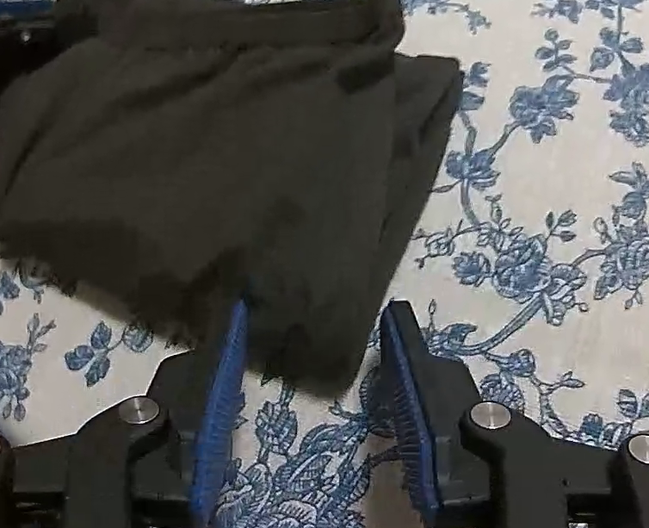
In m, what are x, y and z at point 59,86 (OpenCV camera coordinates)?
(-0.107, -0.068, 0.186)

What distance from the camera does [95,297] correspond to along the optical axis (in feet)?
0.53

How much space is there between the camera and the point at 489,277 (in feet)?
0.48

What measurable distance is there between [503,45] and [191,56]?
12.7cm

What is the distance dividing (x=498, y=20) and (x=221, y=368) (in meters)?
0.19

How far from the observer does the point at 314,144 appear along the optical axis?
0.521 ft

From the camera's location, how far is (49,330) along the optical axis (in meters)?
0.16

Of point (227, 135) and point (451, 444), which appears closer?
point (451, 444)

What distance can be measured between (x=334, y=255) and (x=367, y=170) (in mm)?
29

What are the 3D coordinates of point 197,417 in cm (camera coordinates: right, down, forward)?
(-2.1, 2.7, 8.6)

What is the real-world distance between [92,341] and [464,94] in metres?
0.15

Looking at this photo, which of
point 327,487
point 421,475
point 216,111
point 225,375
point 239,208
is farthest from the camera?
point 216,111

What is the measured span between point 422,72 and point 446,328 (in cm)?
9.3

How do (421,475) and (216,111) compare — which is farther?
(216,111)

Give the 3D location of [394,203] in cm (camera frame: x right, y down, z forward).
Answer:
(2.1, -1.8, 15.5)

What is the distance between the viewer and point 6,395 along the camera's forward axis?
144 millimetres

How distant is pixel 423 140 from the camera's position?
0.548ft

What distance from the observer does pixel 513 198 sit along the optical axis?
0.519 ft

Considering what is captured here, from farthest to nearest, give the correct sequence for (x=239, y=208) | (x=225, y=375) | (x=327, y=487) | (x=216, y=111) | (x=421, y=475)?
(x=216, y=111)
(x=239, y=208)
(x=327, y=487)
(x=225, y=375)
(x=421, y=475)

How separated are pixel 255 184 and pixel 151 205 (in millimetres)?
33

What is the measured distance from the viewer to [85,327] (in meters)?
0.15

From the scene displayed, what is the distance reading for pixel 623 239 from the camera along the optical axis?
14.5 cm

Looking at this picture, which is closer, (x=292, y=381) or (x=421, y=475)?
(x=421, y=475)
